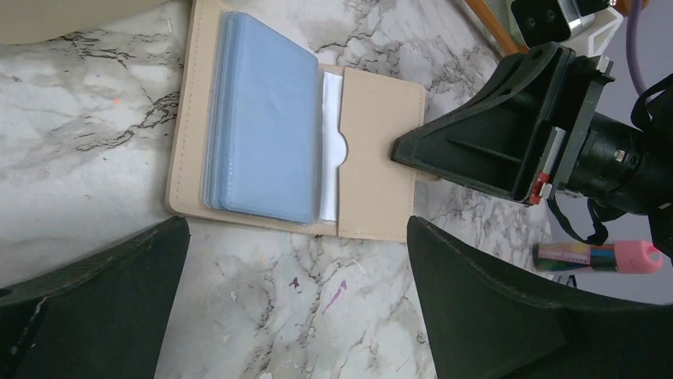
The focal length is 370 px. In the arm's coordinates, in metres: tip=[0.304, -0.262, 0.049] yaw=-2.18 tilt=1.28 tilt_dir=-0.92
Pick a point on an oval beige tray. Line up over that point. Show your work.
Oval beige tray: pixel (16, 6)
Going straight down, the gripper lands at: (240, 233)
Offset right in the picture ≈ -0.098 m
Offset up in the picture ≈ 0.044 m
Picture right, in the arm's axes = (cos(yaw), sin(yaw)) = (cos(-2.18), sin(-2.18)) = (-0.572, -0.820)
Picture up, in the arm's axes = (-sin(yaw), cos(yaw)) = (0.820, -0.572)
Move = offset right * picture right + offset up * picture up = -0.098 * (-0.572, -0.820) + 0.044 * (0.820, -0.572) = (0.092, 0.055) m
Target = tip + move = (0.304, -0.262) + (0.092, 0.055) = (0.396, -0.207) m
Distance to move = sqrt(0.092^2 + 0.055^2) = 0.107 m
Lined up already (within 0.02 m)? 0.107 >= 0.02, so no
